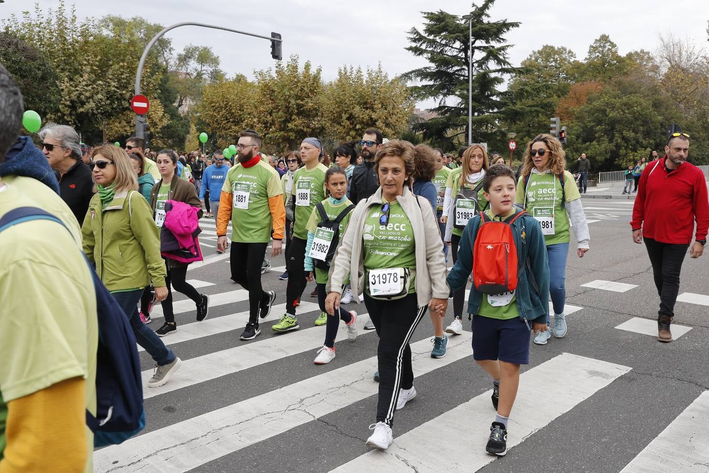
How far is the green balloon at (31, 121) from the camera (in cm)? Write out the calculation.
Edges: (31, 110), (31, 133)
Real size ≈ 20.0 cm
Apparent size = 133 - 110 = 23 px
Focal length ≈ 590 px
Distance from the camera = focal length × real size / apparent size = 590 × 20.0 / 23 = 513.0 cm
